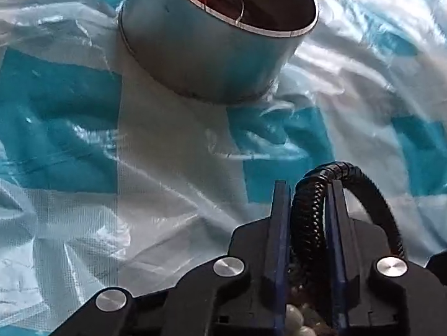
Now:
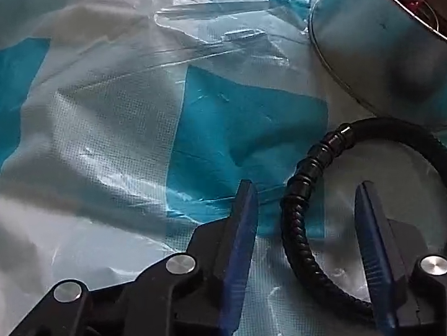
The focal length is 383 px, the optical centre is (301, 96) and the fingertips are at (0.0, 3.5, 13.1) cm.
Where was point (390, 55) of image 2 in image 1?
[175, 35]
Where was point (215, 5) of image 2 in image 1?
out of view
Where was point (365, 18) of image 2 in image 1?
[153, 2]
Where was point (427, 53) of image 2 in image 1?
[209, 33]
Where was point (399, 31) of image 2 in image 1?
[181, 14]
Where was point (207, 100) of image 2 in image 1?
[20, 75]
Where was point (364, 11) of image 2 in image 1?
out of view
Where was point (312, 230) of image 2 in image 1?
[108, 186]
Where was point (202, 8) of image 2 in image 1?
[22, 0]
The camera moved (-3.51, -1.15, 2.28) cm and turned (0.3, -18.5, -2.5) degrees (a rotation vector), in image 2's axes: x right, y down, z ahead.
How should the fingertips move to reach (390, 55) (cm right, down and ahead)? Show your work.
Match in image 1: (175, 35)
Lens distortion: too large to triangulate
Estimated depth: about 14.6 cm
Right of the camera = (x - centre x) * depth / focal length = (390 - 301) * 14.6 / 383 = 3.4 cm
Down from the camera = (y - centre y) * depth / focal length = (55 - 96) * 14.6 / 383 = -1.6 cm
Offset = (right, down, depth) - fingertips = (3.4, -1.6, 14.6) - (0.0, 3.5, 13.1) = (3.4, -5.1, 1.5) cm
Is that point where the fingertips would close? no
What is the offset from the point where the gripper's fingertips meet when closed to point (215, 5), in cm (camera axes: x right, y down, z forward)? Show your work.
Match in image 1: out of view, so can't triangulate
Estimated depth: about 14.8 cm
Right of the camera: about -3.5 cm
Down from the camera: about -3.7 cm
Offset = (right, down, depth) - fingertips = (-3.5, -3.7, 14.8) - (0.0, 3.5, 13.1) = (-3.5, -7.2, 1.7) cm
Is that point where the fingertips would close? no
